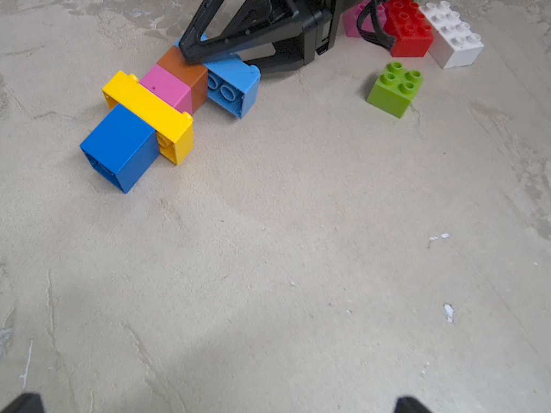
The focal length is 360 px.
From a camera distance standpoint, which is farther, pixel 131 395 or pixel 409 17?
pixel 409 17

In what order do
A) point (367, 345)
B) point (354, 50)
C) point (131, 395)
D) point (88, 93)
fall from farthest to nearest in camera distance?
point (354, 50), point (88, 93), point (367, 345), point (131, 395)

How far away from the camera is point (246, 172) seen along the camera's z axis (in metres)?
0.261

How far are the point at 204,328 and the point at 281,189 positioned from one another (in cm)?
10.5

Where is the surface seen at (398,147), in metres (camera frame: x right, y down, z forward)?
(0.092, -0.043, 0.298)

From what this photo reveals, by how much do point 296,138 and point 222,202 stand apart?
0.080 meters

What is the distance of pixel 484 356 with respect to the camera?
0.225m

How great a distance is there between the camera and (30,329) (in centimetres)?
18.3

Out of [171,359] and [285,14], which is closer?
[171,359]

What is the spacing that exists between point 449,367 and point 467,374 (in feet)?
0.033

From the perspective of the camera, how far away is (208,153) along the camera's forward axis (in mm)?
263

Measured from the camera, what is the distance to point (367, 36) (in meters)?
0.360

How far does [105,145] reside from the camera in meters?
0.221

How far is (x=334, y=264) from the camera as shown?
237mm

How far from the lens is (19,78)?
270 millimetres

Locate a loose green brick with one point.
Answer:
[396,88]

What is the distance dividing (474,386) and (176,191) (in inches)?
8.05

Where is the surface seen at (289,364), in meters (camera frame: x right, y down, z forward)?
(0.006, 0.081, 0.202)
